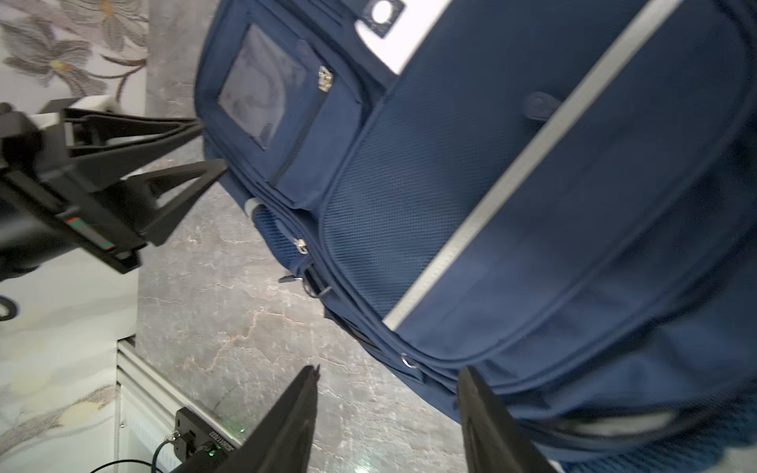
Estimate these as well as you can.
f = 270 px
**Question:** Should the camera swing right or left to carry the navy backpack at pixel <506, 204> away from the centre of the view?
**Answer:** Left.

**Question:** If the left side of the image is trimmed away right up to the gripper, is the gaping zipper at pixel <324, 74> removed?
**Answer:** Yes.

